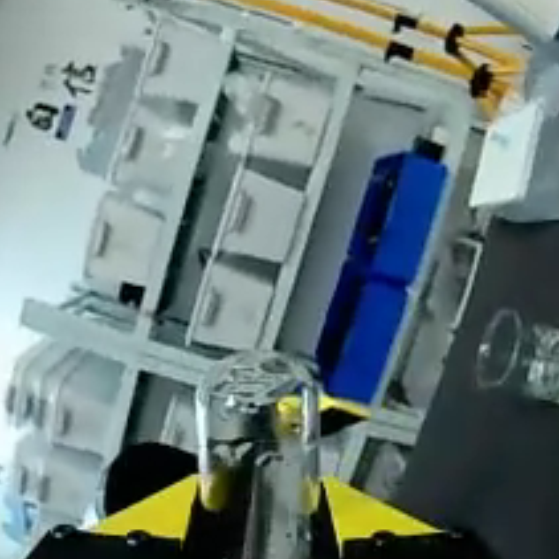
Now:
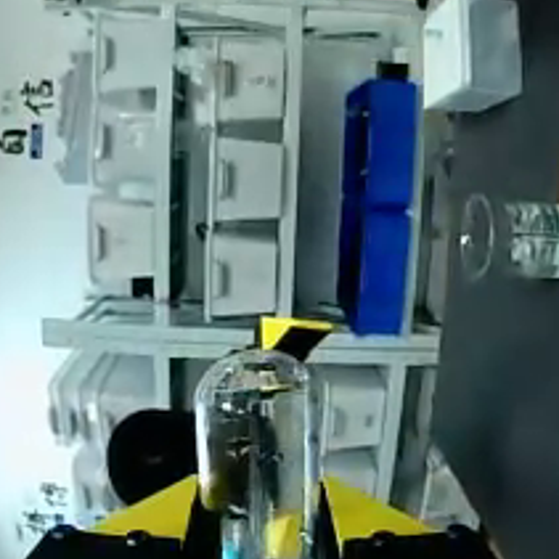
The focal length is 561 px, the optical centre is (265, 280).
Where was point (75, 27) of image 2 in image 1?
[134, 23]
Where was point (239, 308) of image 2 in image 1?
[221, 340]
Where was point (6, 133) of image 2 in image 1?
[38, 106]
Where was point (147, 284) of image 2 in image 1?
[136, 292]
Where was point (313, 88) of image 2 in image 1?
[346, 145]
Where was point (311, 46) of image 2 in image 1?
[355, 104]
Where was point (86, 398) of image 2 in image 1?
[47, 387]
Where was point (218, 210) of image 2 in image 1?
[226, 240]
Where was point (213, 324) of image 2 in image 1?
[191, 348]
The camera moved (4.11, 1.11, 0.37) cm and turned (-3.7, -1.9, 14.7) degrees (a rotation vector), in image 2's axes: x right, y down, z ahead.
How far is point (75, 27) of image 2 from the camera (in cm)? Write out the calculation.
In image 1: (134, 23)
Lens distortion: too large to triangulate
Depth ~ 222.4 cm
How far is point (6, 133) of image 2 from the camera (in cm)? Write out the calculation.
In image 1: (38, 106)
Lens distortion: too large to triangulate
Depth ~ 232.2 cm
